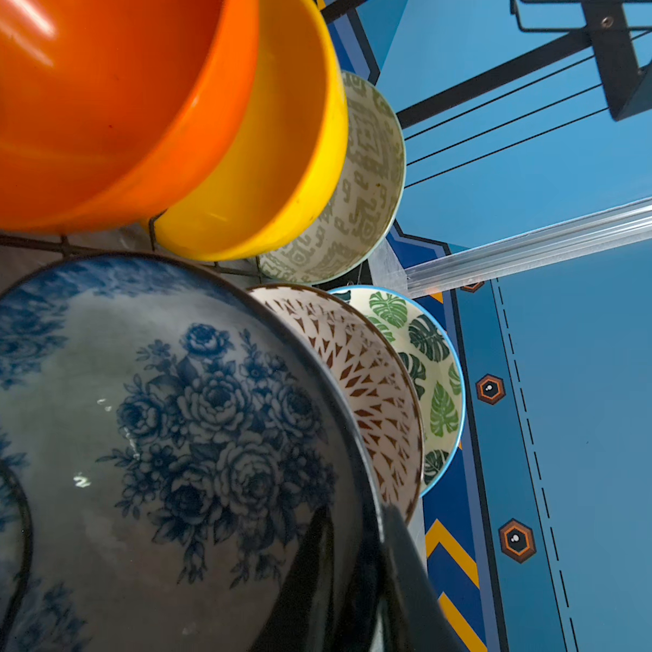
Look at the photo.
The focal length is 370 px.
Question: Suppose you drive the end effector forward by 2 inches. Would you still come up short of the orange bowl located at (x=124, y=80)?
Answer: yes

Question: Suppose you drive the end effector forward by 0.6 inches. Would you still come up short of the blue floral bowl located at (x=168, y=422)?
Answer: yes

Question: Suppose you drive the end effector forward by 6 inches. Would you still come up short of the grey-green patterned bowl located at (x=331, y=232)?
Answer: yes

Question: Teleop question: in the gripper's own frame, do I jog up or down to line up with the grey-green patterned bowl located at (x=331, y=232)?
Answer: up

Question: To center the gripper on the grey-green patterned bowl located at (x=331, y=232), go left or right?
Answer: left

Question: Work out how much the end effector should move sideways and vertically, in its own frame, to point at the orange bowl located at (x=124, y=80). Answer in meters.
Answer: 0.079 to the left, then 0.100 up

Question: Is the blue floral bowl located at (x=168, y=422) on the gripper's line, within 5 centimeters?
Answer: no

